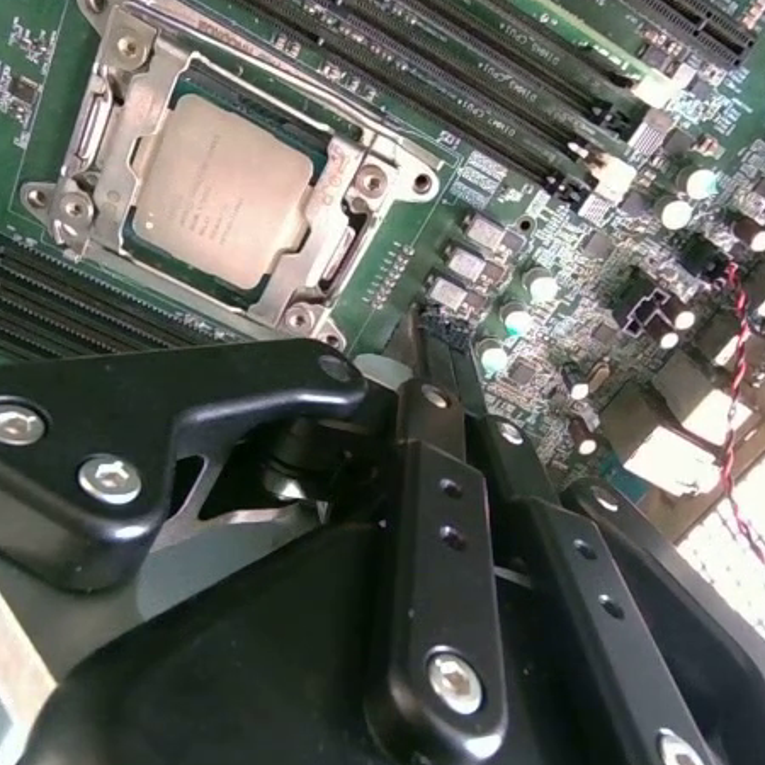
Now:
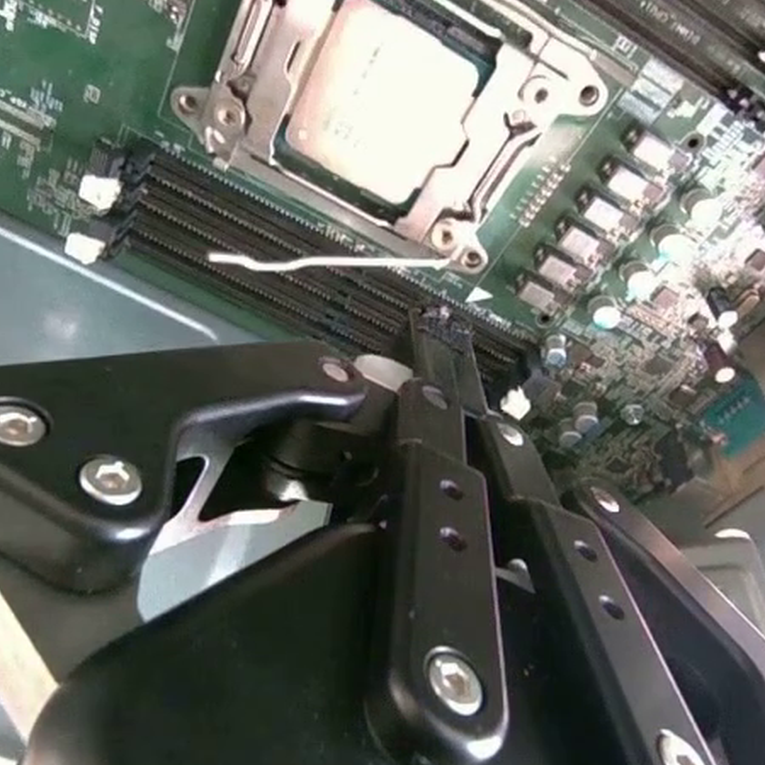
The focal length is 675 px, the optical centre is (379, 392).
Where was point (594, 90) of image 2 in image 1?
[426, 179]
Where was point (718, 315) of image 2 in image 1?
[571, 388]
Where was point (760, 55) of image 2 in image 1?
[570, 145]
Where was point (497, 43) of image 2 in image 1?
[328, 137]
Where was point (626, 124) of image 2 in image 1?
[461, 210]
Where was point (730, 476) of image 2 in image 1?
hidden
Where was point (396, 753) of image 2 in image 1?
on the gripper
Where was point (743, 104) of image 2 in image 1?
[560, 188]
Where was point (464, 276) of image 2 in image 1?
hidden
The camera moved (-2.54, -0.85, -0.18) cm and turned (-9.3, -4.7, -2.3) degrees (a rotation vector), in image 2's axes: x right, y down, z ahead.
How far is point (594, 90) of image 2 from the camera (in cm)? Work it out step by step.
In image 1: (426, 179)
Lens distortion: small
Without the rotation = (426, 179) rotated by (9.3, 4.7, 2.3) degrees = (499, 51)
Disparity in x = 499 − 594 = -95 px
Pixels from centre = 499 − 379 = 120 px
Depth = (focal length × move right − pixels from centre × move ahead) / disparity = (675 × (-2.54) − 120 × (-0.18)) / (-95) = (-1714.5 − (-21.6)) / (-95) = -1692.9 / (-95) = 17.8 cm
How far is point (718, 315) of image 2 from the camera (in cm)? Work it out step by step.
In image 1: (571, 388)
Lens distortion: small
Without the rotation = (571, 388) rotated by (9.3, 4.7, 2.3) degrees = (638, 285)
Disparity in x = 638 − 718 = -80 px
Pixels from centre = 638 − 379 = 259 px
Depth = (focal length × move right − pixels from centre × move ahead) / disparity = (675 × (-2.54) − 259 × (-0.18)) / (-80) = (-1714.5 − (-46.62)) / (-80) = -1667.88 / (-80) = 20.8 cm
